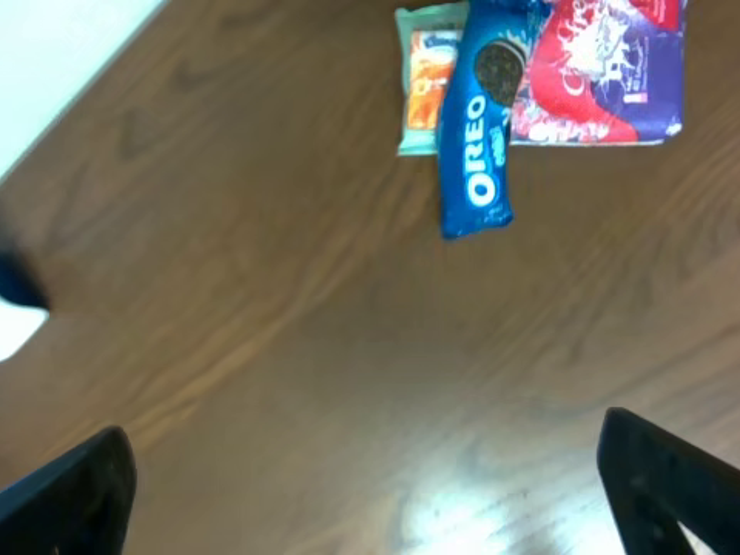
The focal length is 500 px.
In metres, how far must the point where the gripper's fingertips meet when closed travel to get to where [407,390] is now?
0.36

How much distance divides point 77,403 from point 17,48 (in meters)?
0.36

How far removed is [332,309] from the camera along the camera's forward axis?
1.532ft

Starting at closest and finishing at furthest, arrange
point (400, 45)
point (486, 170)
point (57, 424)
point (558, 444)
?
point (486, 170), point (558, 444), point (400, 45), point (57, 424)

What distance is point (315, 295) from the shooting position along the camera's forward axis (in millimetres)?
471

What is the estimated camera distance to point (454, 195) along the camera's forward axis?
0.41m

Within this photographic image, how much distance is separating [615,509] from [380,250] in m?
0.38

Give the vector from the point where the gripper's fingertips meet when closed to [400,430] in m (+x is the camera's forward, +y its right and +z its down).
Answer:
(0.355, 0.030, 0.103)

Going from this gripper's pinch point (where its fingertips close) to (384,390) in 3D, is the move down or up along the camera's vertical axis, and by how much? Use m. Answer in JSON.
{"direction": "down", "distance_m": 0.068}

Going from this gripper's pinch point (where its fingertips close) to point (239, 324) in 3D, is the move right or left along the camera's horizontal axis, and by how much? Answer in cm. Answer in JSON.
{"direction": "left", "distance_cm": 12.5}

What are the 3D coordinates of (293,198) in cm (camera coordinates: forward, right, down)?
(47.8, -7.4, -7.6)

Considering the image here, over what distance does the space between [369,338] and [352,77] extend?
24.4 cm

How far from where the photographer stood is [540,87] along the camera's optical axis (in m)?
0.37

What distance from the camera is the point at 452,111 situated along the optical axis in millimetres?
382

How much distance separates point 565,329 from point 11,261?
23.18 inches

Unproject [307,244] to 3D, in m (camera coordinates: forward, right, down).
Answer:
(0.474, -0.060, -0.031)

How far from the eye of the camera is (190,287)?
501mm

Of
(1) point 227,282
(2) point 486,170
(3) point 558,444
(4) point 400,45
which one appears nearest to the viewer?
(2) point 486,170

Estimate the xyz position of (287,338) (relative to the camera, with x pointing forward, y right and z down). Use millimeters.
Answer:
(476, -79, 58)

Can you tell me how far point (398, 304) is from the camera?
17.83 inches

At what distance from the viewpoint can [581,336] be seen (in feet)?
1.37

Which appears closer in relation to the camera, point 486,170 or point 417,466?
point 486,170

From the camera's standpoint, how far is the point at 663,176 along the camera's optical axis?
0.41 metres

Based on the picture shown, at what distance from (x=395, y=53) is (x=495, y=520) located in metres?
0.42

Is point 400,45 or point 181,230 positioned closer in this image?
point 400,45

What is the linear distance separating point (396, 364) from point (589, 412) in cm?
16.3
